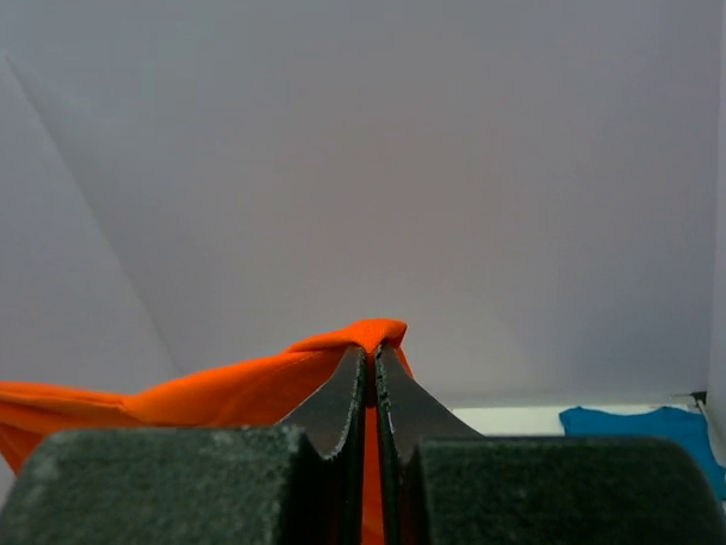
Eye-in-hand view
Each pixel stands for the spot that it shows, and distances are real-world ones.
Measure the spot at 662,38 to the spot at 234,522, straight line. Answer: 31.6 inches.
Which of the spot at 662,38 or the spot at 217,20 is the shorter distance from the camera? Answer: The spot at 662,38.
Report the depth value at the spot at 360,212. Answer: 34.4 inches.
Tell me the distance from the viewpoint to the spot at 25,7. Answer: 33.7 inches.
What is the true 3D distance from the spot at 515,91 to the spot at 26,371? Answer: 39.6 inches.
